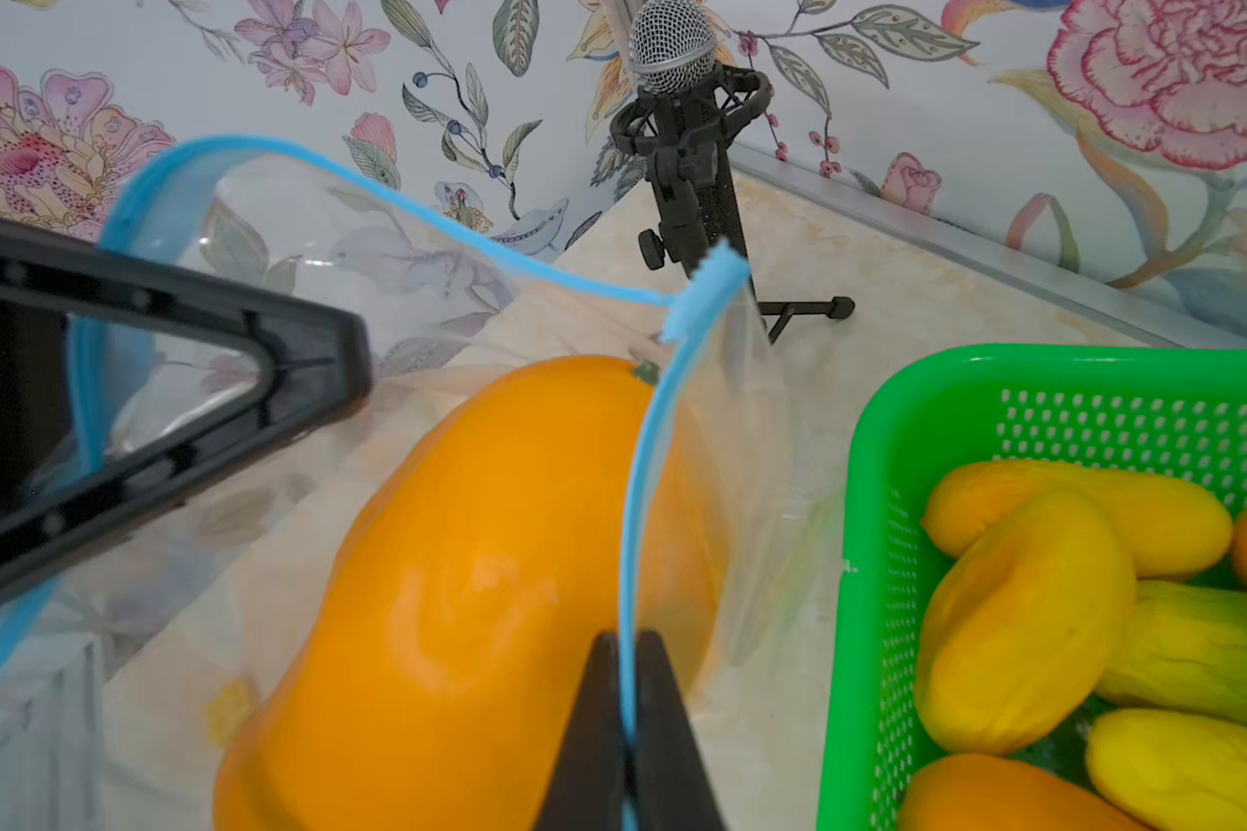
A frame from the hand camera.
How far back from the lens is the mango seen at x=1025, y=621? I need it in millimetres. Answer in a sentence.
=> From the lens, the mango seen at x=1025, y=621 is about 231 millimetres away.
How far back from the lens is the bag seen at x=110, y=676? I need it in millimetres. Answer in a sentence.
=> From the lens, the bag seen at x=110, y=676 is about 501 millimetres away.
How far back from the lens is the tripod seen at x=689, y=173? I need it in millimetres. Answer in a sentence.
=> From the lens, the tripod seen at x=689, y=173 is about 287 millimetres away.
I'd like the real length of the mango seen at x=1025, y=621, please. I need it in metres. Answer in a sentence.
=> The length of the mango seen at x=1025, y=621 is about 0.107 metres.
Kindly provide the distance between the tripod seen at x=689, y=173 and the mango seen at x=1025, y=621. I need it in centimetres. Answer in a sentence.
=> Measured point to point, the tripod seen at x=689, y=173 and the mango seen at x=1025, y=621 are 22.9 centimetres apart.
